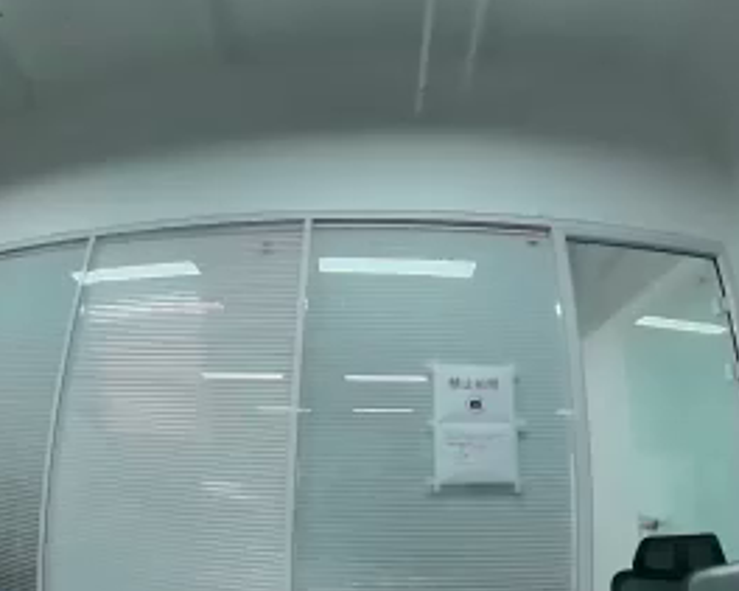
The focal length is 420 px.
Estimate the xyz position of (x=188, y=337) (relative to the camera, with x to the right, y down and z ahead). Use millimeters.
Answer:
(-822, 171, 1841)

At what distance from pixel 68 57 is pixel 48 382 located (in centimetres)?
236.0

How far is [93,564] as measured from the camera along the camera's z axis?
1.405 m

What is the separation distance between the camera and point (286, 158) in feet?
7.472

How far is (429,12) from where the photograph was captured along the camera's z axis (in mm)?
1883

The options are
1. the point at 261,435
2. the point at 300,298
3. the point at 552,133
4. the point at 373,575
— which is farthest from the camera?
the point at 552,133

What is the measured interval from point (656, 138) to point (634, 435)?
69.04 inches

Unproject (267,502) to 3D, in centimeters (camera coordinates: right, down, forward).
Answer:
(-41.1, 80.4, 149.9)

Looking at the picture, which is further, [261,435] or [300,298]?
[300,298]

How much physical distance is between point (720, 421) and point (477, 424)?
1268 mm

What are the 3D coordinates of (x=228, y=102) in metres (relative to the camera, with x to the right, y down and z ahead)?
(-0.856, -1.212, 2.529)

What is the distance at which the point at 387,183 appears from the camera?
215.2 cm

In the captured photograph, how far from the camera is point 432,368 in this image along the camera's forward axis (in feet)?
5.609

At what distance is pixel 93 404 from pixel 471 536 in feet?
5.842

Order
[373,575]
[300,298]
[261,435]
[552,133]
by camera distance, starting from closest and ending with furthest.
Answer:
[373,575]
[261,435]
[300,298]
[552,133]

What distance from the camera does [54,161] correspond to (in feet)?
8.274

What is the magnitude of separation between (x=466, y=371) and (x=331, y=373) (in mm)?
559

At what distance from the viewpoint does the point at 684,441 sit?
1613 mm

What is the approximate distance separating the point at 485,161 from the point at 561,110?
25.19 inches

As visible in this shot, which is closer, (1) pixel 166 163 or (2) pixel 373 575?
(2) pixel 373 575

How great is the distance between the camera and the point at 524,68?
244.9cm

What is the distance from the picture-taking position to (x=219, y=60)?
271.0cm

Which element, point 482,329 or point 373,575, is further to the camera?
point 482,329
